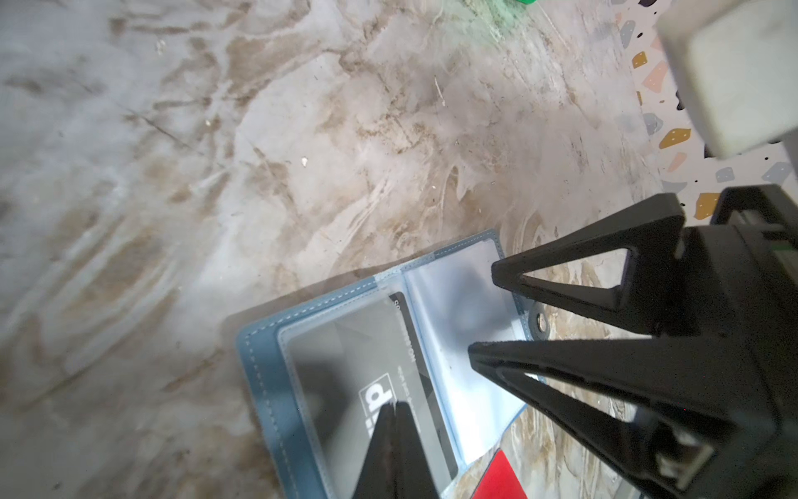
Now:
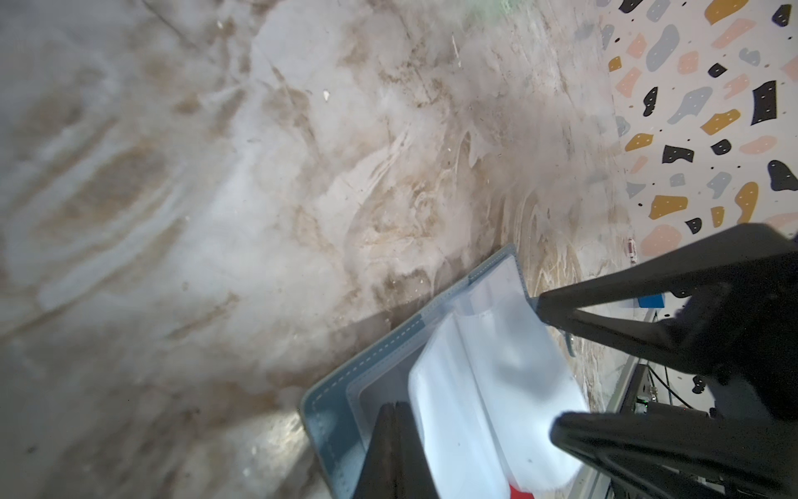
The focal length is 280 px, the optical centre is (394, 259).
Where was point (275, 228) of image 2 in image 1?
[256, 287]
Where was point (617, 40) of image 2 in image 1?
[640, 35]
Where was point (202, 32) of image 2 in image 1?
[193, 132]
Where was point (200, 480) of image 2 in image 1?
out of view
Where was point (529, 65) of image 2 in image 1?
[526, 85]
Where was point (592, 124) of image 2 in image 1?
[611, 130]
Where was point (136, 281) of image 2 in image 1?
[138, 345]
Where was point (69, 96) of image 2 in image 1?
[89, 206]
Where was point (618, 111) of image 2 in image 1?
[646, 108]
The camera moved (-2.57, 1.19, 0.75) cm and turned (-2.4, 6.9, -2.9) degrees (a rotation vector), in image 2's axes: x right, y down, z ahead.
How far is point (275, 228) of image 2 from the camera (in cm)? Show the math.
Match in image 1: (256, 287)
Lens distortion: small
Without the rotation = (256, 287) rotated by (2.4, -6.9, 2.9) degrees = (211, 268)
Shift in x = 211 - 275 = -64 px
Pixels from centre = 211 - 394 = -183 px
Depth = (focal length * move right - pixels from centre * move ahead) / shift = (280 * (-2.57) - (-183) * 0.75) / (-64) = (-719.6 - (-137.25)) / (-64) = -582.35 / (-64) = 9.1 cm
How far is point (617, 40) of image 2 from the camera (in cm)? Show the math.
Match in image 1: (640, 35)
Lens distortion: small, but non-square pixels can throw off triangulation
Depth by eye: about 52.5 cm
